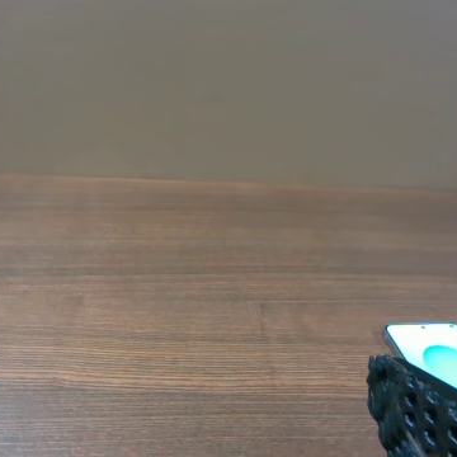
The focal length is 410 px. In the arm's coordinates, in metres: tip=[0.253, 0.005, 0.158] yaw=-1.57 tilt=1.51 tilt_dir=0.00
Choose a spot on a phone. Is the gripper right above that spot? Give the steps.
Phone: at (437, 347)
Where the gripper would land: below the image
Gap right in the image ≈ 0.212 m
Gap up in the image ≈ 0.180 m
Image right, in the arm's axes = (cos(yaw), sin(yaw)) = (cos(-1.57), sin(-1.57)) = (0.001, -1.000)
Image up, in the arm's axes = (-sin(yaw), cos(yaw)) = (1.000, 0.001)
Move = gap right * image right + gap up * image up = 0.212 * (0.001, -1.000) + 0.180 * (1.000, 0.001) = (0.180, -0.212) m
Target = tip + move = (0.253, 0.005) + (0.180, -0.212) = (0.433, -0.207) m
Length of the move = sqrt(0.180^2 + (-0.212)^2) = 0.278 m
Lined up (within 0.02 m)? 0.278 >= 0.02, so no
